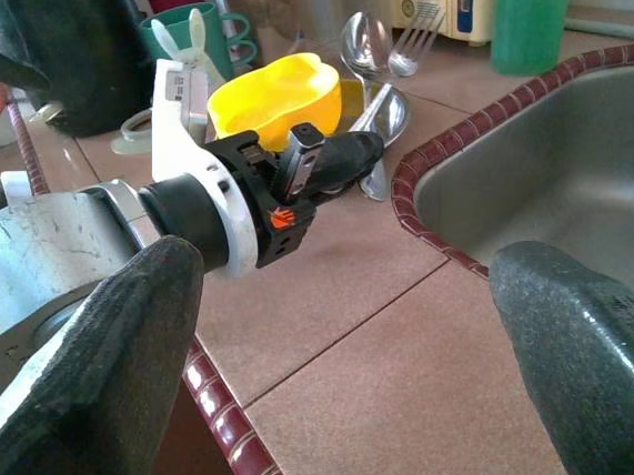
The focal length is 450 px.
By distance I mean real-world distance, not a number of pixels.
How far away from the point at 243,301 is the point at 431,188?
0.568 feet

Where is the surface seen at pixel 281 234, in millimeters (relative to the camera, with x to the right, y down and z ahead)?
(-16, -1, 199)

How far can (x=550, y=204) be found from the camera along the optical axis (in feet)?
1.512

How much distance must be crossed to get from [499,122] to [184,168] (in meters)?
0.284

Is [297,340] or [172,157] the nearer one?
[172,157]

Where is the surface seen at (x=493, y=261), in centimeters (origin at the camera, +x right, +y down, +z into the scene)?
(3.9, 0.5, 9.9)

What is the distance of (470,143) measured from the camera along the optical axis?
361 mm

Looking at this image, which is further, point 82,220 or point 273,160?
point 273,160

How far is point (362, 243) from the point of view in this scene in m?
0.278

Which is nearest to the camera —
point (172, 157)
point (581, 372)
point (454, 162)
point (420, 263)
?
point (581, 372)

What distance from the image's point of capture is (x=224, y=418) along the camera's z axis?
20.9 cm

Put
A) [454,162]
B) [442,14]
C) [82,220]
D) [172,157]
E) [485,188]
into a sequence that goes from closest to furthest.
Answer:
1. [82,220]
2. [172,157]
3. [454,162]
4. [485,188]
5. [442,14]

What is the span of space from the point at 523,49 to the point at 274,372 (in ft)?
1.162

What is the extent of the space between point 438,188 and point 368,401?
0.201 metres

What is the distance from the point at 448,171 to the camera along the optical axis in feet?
1.160

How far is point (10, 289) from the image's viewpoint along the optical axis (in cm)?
14.5

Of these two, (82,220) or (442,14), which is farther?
(442,14)

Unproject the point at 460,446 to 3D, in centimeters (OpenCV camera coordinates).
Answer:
(5.7, 8.3, 17.8)

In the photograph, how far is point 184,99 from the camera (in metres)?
0.213

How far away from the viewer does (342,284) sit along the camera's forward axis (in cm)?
25.5

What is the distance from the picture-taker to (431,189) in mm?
343

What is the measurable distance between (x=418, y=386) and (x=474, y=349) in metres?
0.033

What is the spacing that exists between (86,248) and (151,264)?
95 millimetres
